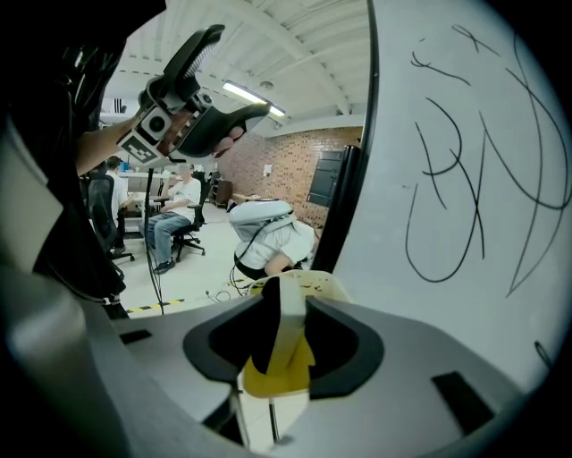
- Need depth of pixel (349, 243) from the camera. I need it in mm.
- 151 mm from the camera.
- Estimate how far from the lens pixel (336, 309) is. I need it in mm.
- About 77 mm.
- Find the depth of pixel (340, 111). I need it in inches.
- I'd say 79.6 in.
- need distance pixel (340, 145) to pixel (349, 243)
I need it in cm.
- Somewhere around 266.2 cm.
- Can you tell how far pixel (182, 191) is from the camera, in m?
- Estimated at 1.578 m.
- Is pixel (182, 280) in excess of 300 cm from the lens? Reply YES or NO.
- NO
